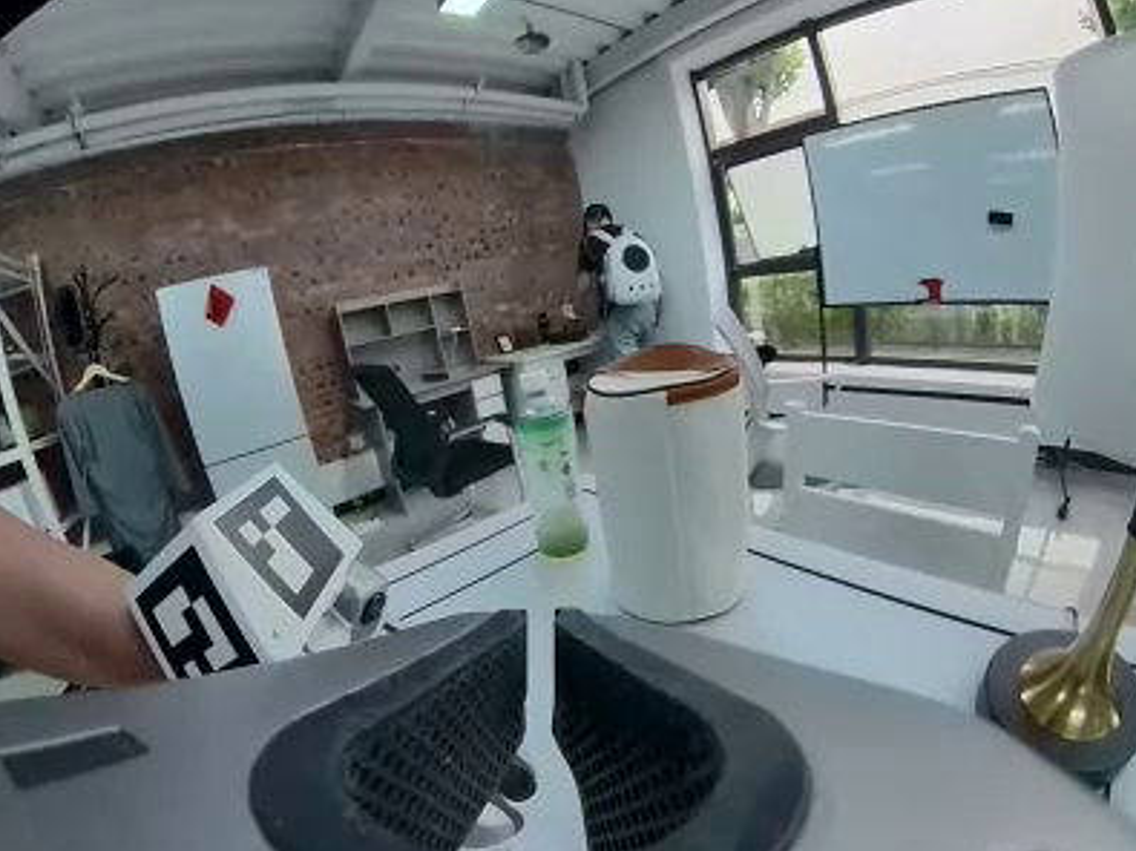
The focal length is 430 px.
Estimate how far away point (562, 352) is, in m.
3.103
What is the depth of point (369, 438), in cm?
278.0
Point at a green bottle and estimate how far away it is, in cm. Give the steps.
Position in the image: (542, 429)
Opposite edges: (536, 368), (558, 556)
Size in the image = sqrt((558 - 536)^2 + (556 - 368)^2) = 189 px
True size: about 21.9 cm
Depth = focal length * true size / size in the image = 430 * 21.9 / 189 = 49.8 cm
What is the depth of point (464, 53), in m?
2.591
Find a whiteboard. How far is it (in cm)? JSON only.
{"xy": [913, 225], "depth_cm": 156.9}
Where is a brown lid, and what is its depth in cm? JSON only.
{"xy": [688, 375], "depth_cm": 32.4}
